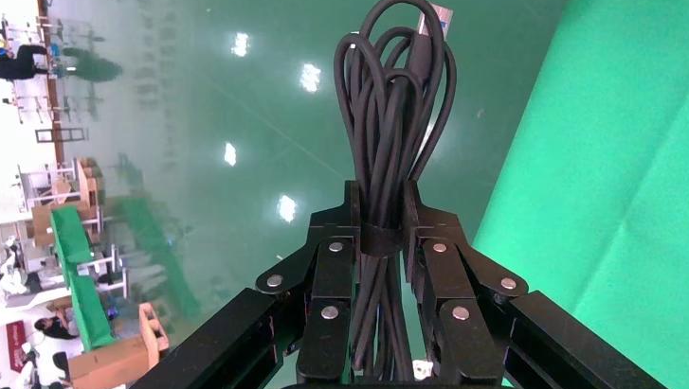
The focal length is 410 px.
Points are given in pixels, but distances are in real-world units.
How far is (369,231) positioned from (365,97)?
0.05 metres

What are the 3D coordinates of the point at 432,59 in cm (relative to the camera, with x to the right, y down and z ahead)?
(3.2, -4.9, 14.8)

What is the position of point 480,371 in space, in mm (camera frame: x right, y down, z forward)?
(26, 34, 79)

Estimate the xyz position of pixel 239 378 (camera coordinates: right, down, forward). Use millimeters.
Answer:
(-23, 41, 92)

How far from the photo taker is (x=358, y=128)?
6.13 inches

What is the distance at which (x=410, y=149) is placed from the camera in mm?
155

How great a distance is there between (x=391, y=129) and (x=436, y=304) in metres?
0.07

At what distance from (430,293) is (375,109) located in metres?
0.07

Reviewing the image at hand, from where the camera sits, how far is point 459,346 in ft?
0.28

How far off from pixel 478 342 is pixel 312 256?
53 mm

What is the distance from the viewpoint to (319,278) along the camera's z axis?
10.8 cm

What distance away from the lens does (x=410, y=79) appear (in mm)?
145

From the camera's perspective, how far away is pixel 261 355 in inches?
3.88

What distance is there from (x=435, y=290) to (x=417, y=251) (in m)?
0.03

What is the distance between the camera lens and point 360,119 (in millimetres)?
154

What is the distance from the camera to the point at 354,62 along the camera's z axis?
0.16 m

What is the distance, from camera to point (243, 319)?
9.6 cm
